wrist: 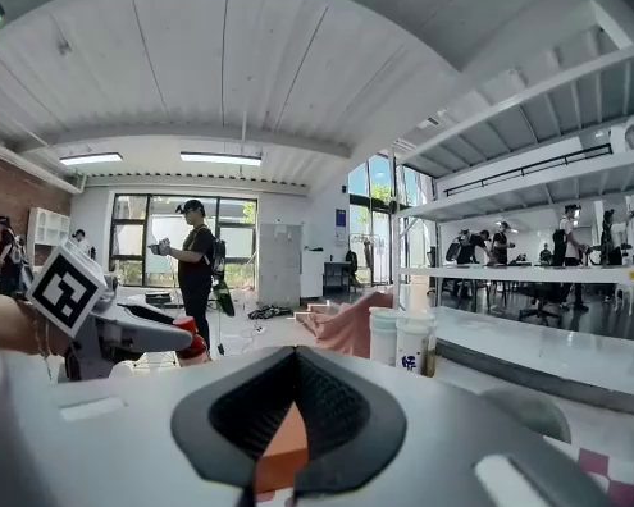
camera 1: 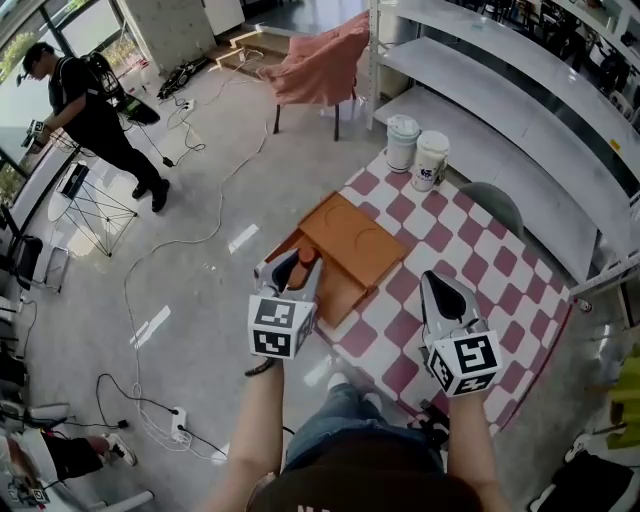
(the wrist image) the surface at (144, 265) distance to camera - 3.18 m.
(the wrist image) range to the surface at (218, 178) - 3.61 m.
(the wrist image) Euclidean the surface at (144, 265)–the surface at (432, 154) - 5.02 m.
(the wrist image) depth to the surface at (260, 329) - 2.67 m.
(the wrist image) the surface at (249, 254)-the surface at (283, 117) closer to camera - The surface at (283, 117).
